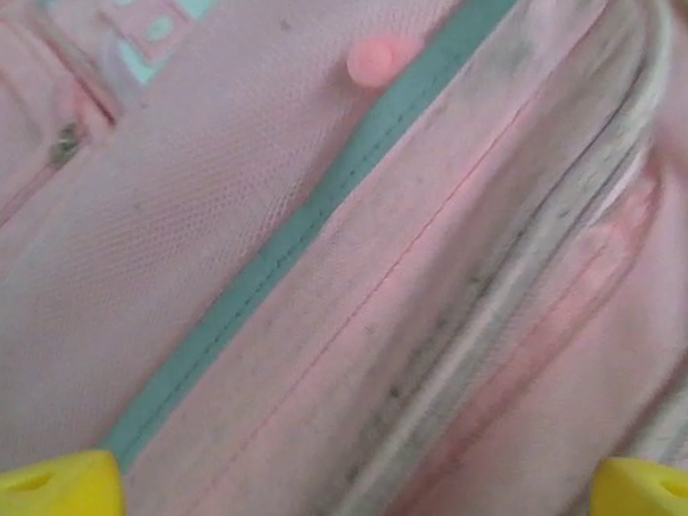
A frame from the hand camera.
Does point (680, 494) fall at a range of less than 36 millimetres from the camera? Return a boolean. False
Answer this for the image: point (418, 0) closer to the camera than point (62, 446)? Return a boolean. True
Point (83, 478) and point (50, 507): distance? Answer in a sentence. I get 9 millimetres.
